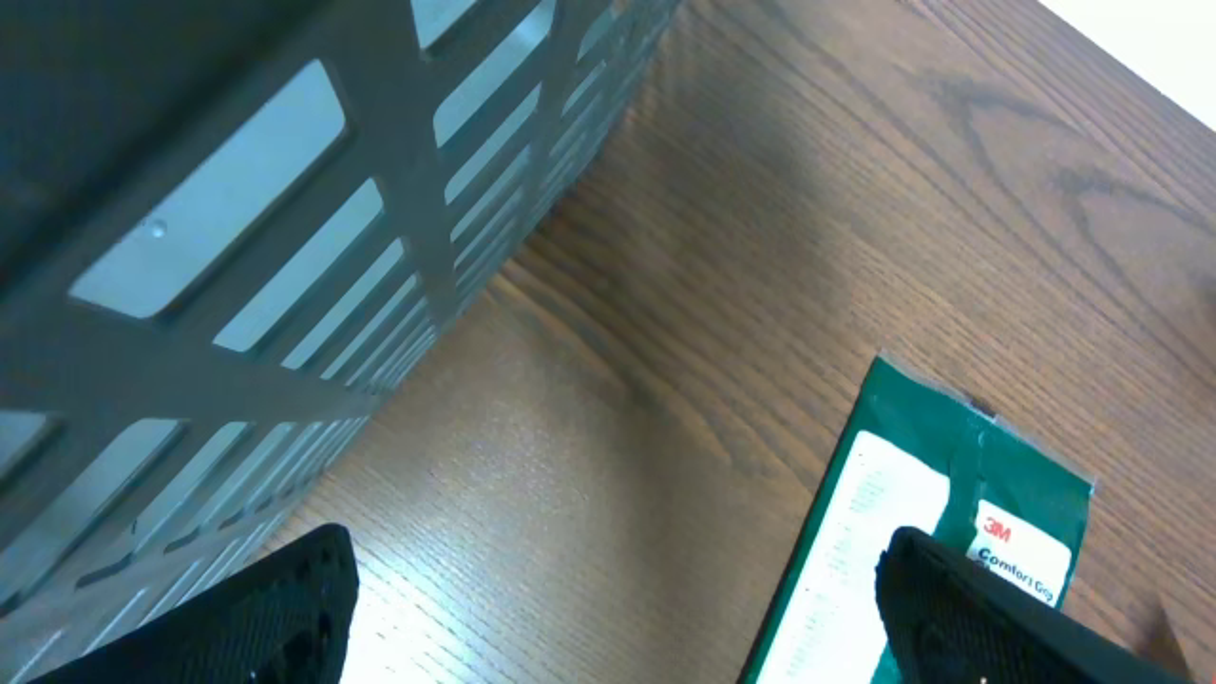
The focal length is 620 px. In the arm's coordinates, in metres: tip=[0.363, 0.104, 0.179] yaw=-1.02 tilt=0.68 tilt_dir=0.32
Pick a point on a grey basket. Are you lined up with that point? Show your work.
Grey basket: pixel (217, 363)
Going straight down, the gripper lands at: (530, 501)
Offset right in the image: about -0.049 m
Offset up in the image: about 0.025 m
Image right, in the arm's axes = (cos(yaw), sin(yaw)) = (cos(-1.02), sin(-1.02)) = (0.523, -0.852)
Image up, in the arm's axes = (-sin(yaw), cos(yaw)) = (0.852, 0.523)
Move = offset right * image right + offset up * image up = -0.049 * (0.523, -0.852) + 0.025 * (0.852, 0.523) = (-0.004, 0.055) m
New position = tip + move = (0.363, 0.104) + (-0.004, 0.055) = (0.359, 0.159) m
Length of the move = sqrt((-0.004)^2 + 0.055^2) = 0.055 m
Lined up (within 0.02 m)? 0.055 >= 0.02, so no
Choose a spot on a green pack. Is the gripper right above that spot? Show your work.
Green pack: pixel (935, 468)
Going straight down, the gripper lands at: (530, 501)
Offset right in the image: about 0.199 m
Offset up in the image: about 0.016 m
Image right, in the arm's axes = (cos(yaw), sin(yaw)) = (cos(-1.02), sin(-1.02)) = (0.523, -0.852)
Image up, in the arm's axes = (-sin(yaw), cos(yaw)) = (0.852, 0.523)
Move = offset right * image right + offset up * image up = 0.199 * (0.523, -0.852) + 0.016 * (0.852, 0.523) = (0.118, -0.161) m
New position = tip + move = (0.363, 0.104) + (0.118, -0.161) = (0.481, -0.057) m
Length of the move = sqrt(0.118^2 + (-0.161)^2) = 0.200 m
Lined up (within 0.02 m)? 0.200 >= 0.02, so no
